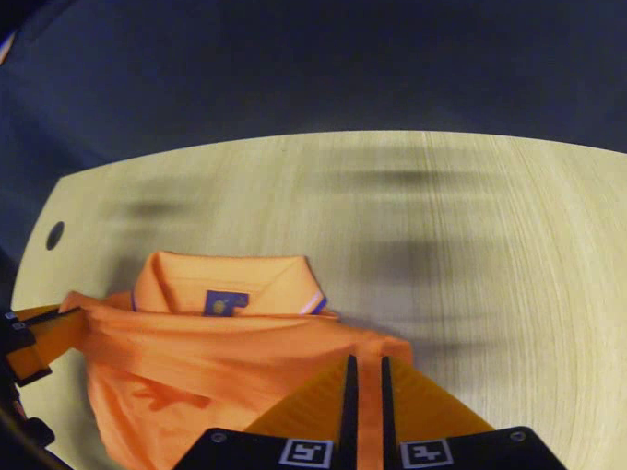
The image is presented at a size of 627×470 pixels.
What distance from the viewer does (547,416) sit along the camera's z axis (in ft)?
0.379

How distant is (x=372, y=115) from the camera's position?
10.50 inches

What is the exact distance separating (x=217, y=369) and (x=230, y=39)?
28.7 centimetres

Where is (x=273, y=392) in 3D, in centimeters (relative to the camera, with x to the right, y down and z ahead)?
(-3.0, 11.3, 16.5)

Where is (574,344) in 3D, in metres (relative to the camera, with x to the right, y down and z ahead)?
(0.185, 0.092, 0.137)

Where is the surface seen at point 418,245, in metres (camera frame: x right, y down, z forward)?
(0.079, 0.009, 0.215)

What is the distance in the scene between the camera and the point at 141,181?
352mm

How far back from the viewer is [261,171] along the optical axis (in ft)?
0.978

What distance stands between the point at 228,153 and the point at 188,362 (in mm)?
258

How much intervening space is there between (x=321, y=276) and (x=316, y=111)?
183mm

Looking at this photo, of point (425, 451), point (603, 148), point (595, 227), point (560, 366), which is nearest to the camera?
point (425, 451)

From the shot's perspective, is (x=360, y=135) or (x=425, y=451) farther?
(x=360, y=135)

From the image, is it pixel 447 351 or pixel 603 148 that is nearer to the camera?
pixel 447 351

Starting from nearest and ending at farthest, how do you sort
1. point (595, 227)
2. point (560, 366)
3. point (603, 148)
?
point (560, 366) < point (595, 227) < point (603, 148)

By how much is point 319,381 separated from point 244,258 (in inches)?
5.61

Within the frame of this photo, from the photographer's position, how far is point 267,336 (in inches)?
7.51

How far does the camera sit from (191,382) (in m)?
0.176

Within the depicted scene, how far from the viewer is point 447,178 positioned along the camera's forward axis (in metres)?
0.243

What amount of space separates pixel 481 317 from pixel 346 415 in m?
0.133

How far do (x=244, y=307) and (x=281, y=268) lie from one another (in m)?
0.044

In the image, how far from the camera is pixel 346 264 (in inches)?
8.65

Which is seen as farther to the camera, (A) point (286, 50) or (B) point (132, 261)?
(B) point (132, 261)

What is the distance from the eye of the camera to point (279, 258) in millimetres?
230
